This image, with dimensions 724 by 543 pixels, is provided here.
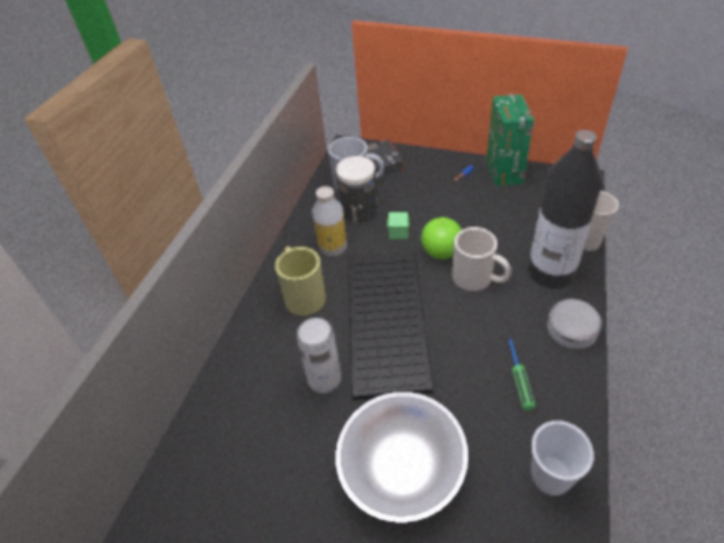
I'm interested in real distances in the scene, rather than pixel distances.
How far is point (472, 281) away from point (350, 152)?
43.4cm

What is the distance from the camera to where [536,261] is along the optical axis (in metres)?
1.00

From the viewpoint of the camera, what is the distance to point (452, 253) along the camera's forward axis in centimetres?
105.1

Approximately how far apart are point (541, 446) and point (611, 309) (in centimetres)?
149.6

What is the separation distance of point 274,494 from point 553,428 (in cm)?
40.0

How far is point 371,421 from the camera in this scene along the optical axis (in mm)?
847

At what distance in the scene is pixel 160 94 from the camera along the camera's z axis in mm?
1985

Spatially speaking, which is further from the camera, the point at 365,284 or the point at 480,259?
the point at 365,284

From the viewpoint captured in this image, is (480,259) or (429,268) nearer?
(480,259)

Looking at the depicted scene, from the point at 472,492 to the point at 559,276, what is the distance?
0.41 meters

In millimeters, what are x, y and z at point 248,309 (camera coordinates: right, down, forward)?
(-205, 68, 1039)

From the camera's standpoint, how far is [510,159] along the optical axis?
1166 mm

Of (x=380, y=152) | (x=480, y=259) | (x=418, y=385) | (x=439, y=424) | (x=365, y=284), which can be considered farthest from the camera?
(x=380, y=152)

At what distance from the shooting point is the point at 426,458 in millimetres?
825

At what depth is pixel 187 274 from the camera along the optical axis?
930 mm

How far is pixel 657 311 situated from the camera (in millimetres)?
2076

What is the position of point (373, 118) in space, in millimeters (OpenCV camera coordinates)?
(33, -440, 1581)
